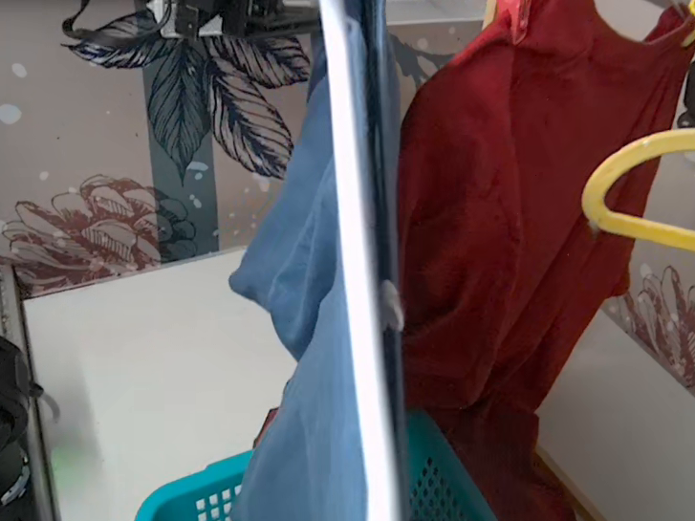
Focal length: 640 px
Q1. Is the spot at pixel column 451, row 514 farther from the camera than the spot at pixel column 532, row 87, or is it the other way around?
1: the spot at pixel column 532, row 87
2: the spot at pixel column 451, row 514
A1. 2

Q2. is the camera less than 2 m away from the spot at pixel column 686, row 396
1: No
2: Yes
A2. 2

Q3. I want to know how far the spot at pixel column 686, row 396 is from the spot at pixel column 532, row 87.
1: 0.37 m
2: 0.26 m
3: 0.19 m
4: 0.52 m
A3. 4

